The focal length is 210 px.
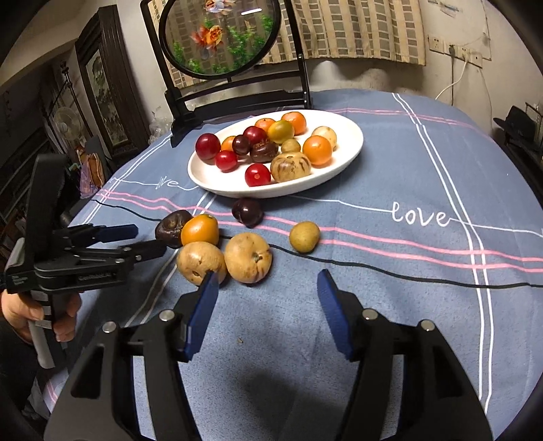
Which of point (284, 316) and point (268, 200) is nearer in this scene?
point (284, 316)

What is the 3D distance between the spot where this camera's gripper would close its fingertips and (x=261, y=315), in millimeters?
44

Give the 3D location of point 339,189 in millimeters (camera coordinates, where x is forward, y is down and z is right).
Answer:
(225, -36, 79)

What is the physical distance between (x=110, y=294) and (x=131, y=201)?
0.631ft

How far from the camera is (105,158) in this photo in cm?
147.7

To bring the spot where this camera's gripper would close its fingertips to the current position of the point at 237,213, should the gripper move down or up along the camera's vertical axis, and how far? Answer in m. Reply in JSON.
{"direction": "up", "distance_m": 0.045}

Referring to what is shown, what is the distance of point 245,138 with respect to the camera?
272 mm

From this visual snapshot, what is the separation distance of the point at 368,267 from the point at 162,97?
5.408 ft

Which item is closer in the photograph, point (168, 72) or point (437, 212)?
point (437, 212)

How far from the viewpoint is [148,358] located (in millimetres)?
49

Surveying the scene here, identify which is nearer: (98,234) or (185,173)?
(98,234)

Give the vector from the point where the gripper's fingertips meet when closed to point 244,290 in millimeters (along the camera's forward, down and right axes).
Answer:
(41, 22, -22)

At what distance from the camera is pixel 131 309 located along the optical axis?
0.557ft

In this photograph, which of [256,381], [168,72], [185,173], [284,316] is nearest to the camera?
[256,381]

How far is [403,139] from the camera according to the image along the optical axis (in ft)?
0.859

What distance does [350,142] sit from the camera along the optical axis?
25.8cm

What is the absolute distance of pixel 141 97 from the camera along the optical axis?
3.953 feet

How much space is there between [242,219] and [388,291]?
152mm

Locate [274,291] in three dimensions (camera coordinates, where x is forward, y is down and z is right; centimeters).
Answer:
(16.3, 5.7, 0.5)

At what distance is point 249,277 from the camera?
0.158 metres

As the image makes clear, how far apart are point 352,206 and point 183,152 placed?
1.139 feet

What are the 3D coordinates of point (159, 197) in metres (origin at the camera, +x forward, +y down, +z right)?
(0.297, -0.038, -0.173)

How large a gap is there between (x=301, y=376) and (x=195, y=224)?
0.512ft

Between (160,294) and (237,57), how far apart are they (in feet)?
1.560

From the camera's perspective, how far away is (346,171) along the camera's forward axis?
0.244m

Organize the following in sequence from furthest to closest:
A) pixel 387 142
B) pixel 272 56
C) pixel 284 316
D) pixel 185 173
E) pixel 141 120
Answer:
pixel 141 120
pixel 272 56
pixel 185 173
pixel 387 142
pixel 284 316

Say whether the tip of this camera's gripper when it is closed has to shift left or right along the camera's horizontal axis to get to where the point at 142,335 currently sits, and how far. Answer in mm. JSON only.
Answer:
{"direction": "left", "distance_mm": 50}
